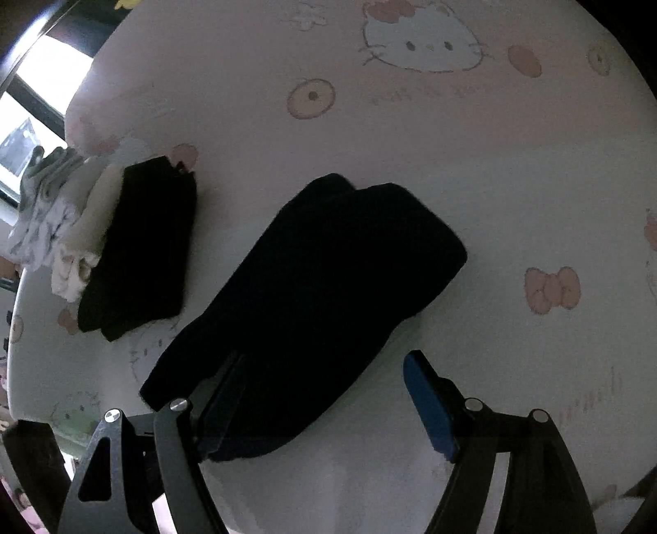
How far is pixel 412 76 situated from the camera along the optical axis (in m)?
0.224

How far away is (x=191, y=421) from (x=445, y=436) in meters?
0.088

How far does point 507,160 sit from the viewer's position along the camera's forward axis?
16.2 centimetres

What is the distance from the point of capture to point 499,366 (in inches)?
5.24

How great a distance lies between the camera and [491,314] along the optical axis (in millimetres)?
146

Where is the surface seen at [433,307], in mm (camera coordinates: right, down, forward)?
(74, 17, 164)

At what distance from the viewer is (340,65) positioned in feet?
0.764

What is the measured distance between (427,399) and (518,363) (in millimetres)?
98

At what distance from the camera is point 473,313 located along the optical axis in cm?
15.1

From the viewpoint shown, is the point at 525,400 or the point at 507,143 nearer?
the point at 525,400

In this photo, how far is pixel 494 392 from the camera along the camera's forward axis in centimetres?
12.9

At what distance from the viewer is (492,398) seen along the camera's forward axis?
0.128 meters

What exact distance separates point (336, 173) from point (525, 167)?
7.11 inches

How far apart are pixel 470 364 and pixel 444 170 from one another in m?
0.157

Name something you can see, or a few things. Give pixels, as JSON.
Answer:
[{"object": "bright window", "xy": [37, 103]}, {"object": "garment", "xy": [320, 288]}]

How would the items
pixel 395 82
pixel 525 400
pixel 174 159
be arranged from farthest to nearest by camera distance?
pixel 174 159
pixel 395 82
pixel 525 400

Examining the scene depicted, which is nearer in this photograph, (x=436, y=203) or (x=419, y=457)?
(x=419, y=457)

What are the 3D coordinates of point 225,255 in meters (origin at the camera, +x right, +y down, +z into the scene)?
(-0.104, -0.028, 0.244)
